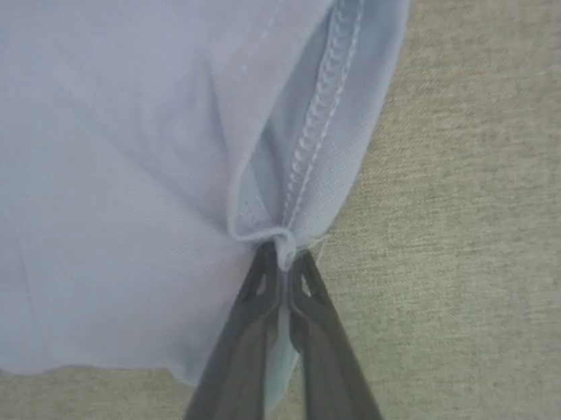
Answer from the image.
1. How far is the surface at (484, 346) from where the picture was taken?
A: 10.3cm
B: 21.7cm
A: 10.3cm
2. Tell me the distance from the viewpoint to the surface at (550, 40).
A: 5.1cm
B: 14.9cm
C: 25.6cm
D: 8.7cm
D: 8.7cm
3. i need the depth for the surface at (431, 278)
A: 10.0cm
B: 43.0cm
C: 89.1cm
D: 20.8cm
A: 10.0cm
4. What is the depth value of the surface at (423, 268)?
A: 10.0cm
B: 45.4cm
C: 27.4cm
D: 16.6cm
A: 10.0cm
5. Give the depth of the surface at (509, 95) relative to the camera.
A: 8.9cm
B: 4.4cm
A: 8.9cm
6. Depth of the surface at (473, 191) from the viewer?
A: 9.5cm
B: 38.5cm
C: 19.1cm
A: 9.5cm
